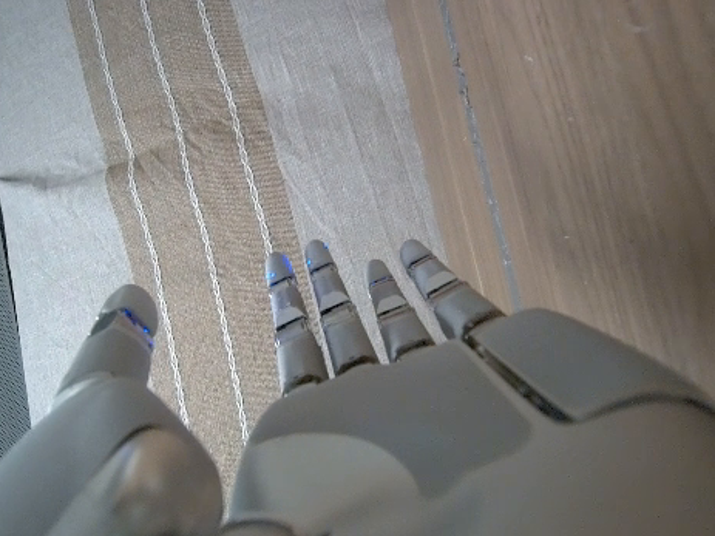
Q: Range to the spot at pixel x=267, y=104 in mm?
A: 579 millimeters
Q: Depth of the spot at pixel x=515, y=133 from the viewer in mm?
A: 219 millimeters
Q: Compute the depth of the spot at pixel x=167, y=218 in camera coordinates. Measure in mm.
A: 578 millimeters
